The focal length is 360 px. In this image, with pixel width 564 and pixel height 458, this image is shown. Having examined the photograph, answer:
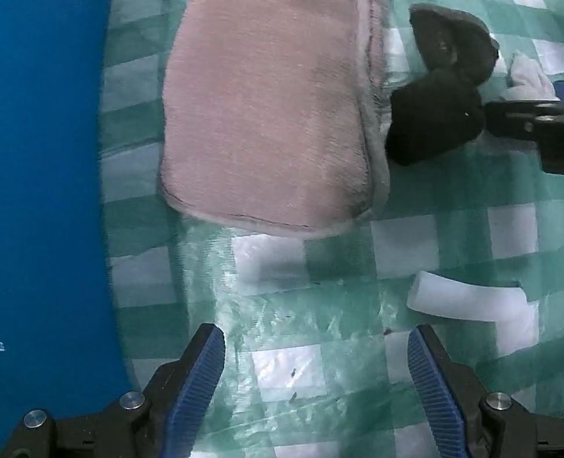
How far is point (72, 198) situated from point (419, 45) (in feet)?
0.630

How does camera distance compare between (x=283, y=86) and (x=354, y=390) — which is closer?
(x=283, y=86)

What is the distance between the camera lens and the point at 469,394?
0.240ft

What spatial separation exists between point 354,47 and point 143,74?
0.386 feet

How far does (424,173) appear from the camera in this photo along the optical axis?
176 millimetres

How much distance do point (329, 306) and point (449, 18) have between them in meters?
0.166

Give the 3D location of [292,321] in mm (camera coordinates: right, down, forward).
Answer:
(5, 47, 178)

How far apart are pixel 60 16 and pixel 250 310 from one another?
0.594 feet

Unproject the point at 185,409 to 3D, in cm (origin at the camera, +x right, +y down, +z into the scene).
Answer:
(-2.5, 4.5, 8.0)

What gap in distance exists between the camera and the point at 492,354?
174 mm

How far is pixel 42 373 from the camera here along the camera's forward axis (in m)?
0.103

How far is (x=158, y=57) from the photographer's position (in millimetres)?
180

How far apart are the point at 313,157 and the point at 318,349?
0.098 meters

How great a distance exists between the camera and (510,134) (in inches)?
5.45

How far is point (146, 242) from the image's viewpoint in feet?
0.590

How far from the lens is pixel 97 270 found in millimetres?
166

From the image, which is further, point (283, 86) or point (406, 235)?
point (406, 235)

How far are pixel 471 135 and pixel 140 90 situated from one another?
0.175 meters

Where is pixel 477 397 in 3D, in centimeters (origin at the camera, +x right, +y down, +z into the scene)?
(4.8, 4.2, 7.1)

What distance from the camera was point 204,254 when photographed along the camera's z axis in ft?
0.588
